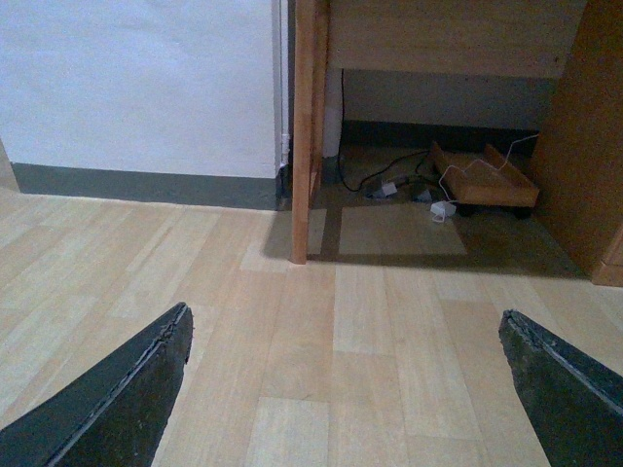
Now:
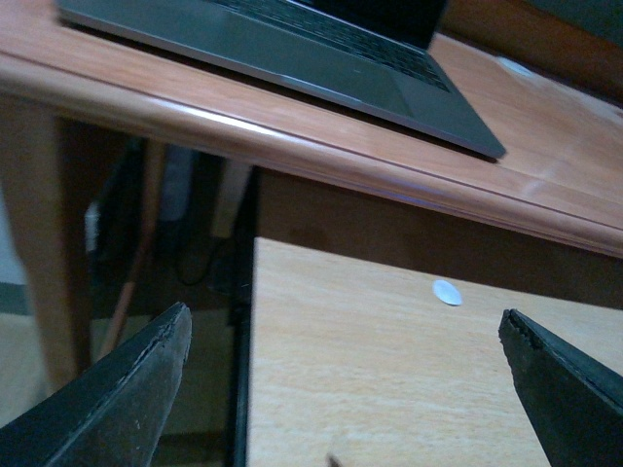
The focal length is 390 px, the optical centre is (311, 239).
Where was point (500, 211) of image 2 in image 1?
out of view
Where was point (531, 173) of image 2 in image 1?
out of view
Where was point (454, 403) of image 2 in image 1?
out of view
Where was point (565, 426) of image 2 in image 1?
on the gripper
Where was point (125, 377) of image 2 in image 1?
on the gripper
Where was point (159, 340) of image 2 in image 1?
on the gripper
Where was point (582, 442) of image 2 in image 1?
on the gripper
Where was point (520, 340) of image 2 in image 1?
on the gripper
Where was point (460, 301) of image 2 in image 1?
out of view
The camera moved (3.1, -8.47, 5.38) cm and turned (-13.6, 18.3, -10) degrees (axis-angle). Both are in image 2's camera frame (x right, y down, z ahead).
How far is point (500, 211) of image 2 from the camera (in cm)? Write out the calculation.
Same point in image 1: out of view, so can't triangulate
Depth ≈ 26.6 cm
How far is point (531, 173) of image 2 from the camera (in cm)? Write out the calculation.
Same point in image 1: out of view, so can't triangulate
Depth ≈ 31.3 cm
